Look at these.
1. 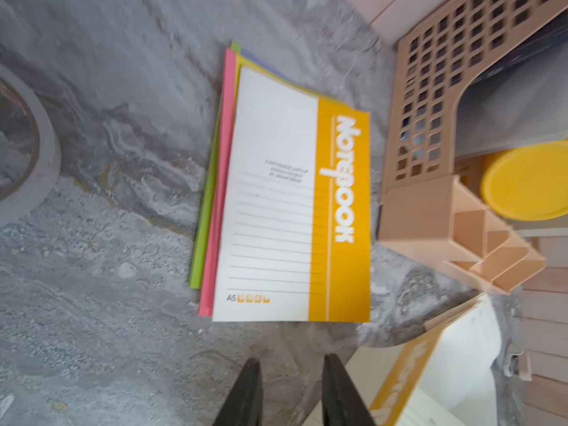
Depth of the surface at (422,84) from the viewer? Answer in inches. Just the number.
13.8

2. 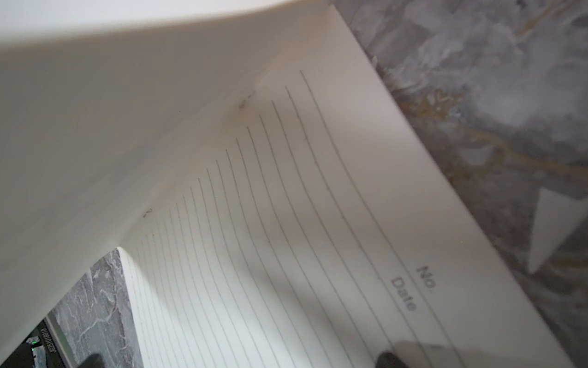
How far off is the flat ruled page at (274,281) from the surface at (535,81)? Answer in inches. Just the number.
3.9

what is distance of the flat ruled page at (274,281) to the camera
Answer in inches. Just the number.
5.0

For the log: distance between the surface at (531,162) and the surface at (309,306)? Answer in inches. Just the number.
3.1

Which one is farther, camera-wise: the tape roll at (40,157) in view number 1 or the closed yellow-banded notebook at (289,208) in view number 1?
closed yellow-banded notebook

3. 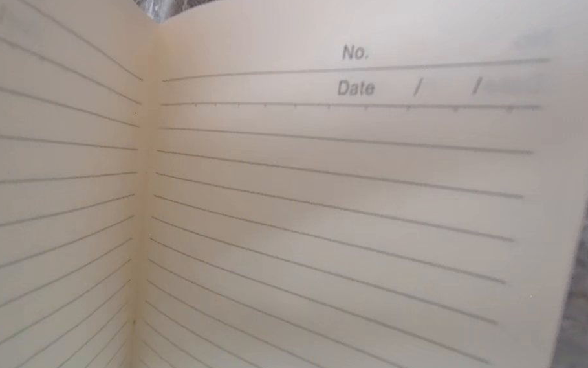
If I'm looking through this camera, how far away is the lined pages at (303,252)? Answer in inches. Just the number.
4.9

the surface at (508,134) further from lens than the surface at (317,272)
Nope

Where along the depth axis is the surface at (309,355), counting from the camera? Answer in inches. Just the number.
4.8

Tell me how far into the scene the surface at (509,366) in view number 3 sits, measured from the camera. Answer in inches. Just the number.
3.7

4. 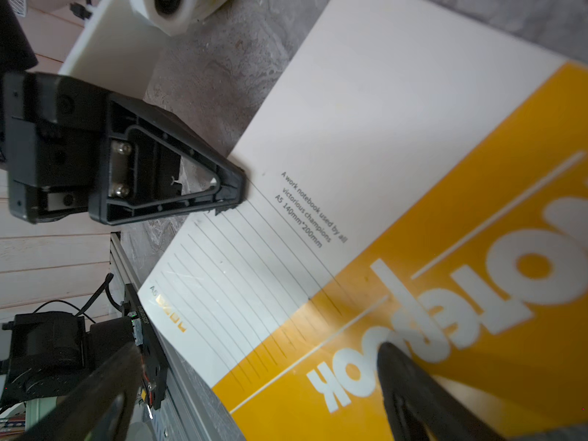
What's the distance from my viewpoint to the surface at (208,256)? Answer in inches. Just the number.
6.0

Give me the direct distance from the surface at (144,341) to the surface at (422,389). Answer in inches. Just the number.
13.1

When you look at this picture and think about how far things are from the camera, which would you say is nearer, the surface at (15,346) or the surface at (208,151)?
surface at (208,151)

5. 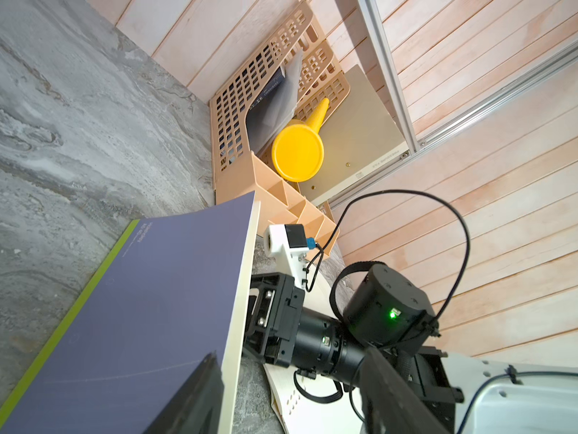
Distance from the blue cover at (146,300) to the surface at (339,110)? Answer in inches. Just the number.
19.5

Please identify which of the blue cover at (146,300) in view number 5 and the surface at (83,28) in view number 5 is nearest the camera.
blue cover at (146,300) in view number 5

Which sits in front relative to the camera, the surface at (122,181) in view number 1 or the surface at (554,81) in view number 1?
surface at (122,181) in view number 1

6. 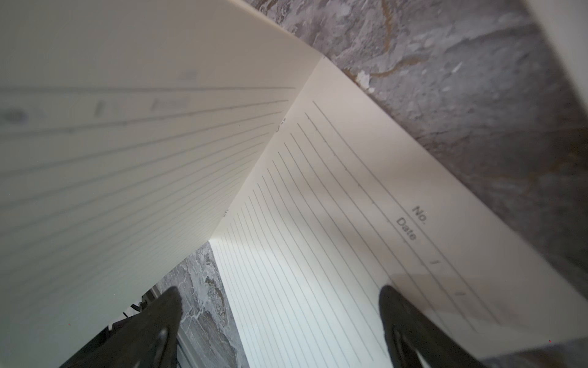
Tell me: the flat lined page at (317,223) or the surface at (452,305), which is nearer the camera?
surface at (452,305)

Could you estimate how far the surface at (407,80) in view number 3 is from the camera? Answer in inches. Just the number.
4.3

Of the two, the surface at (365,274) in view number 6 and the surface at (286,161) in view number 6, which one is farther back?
surface at (286,161) in view number 6

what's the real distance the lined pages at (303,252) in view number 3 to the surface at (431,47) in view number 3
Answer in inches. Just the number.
2.2

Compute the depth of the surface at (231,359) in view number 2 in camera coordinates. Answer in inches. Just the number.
5.5

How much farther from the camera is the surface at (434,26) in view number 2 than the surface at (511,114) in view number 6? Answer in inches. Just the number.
1.2

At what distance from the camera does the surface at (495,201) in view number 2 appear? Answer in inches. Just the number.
3.5

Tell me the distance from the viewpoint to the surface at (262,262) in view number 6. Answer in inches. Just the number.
6.5

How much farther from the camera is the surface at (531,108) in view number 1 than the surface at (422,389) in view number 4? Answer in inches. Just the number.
6.7

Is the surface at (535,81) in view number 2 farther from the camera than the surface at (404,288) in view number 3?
Nope

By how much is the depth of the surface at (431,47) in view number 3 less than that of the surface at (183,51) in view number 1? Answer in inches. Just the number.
4.6

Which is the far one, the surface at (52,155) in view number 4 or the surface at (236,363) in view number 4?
surface at (236,363) in view number 4

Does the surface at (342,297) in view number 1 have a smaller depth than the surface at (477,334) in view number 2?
Nope

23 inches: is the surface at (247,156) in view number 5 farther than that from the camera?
Nope

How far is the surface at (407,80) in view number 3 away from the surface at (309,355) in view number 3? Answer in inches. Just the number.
2.8

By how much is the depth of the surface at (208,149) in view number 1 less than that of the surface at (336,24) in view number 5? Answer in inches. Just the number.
12.2

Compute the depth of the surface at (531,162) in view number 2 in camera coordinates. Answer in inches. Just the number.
3.4

